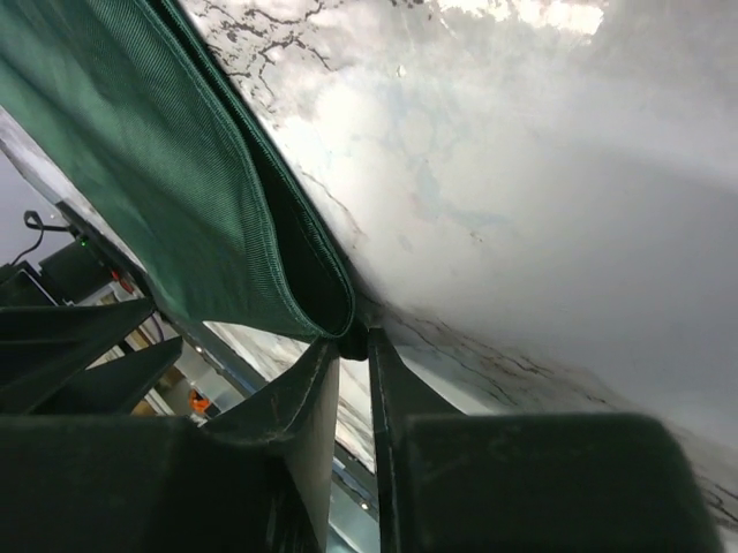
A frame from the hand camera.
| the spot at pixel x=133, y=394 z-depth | 248 millimeters |
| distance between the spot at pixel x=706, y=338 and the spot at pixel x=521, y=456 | 54 millimeters |
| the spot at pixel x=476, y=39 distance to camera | 64 millimeters |
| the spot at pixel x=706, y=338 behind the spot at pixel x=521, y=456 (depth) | 36 millimeters |
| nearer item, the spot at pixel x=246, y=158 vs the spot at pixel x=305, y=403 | the spot at pixel x=305, y=403 |
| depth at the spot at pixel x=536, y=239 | 79 millimeters |
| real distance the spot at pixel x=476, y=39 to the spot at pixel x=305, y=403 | 67 millimeters |
